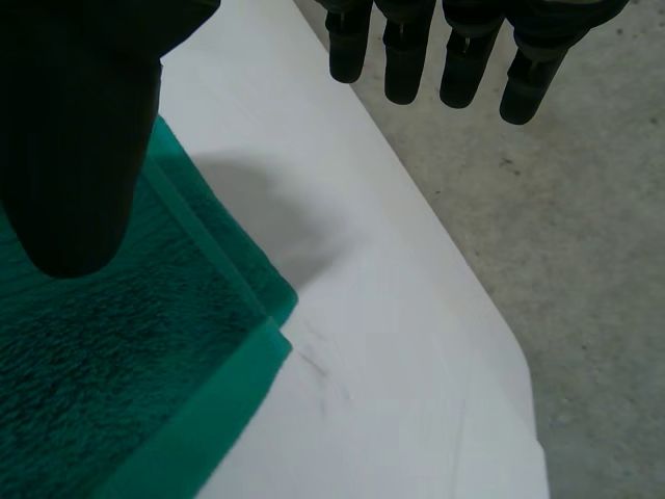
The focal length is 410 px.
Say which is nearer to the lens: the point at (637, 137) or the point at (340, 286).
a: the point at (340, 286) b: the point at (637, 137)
a
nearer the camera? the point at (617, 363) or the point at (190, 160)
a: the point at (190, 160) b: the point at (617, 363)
a
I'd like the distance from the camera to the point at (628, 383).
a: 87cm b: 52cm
b
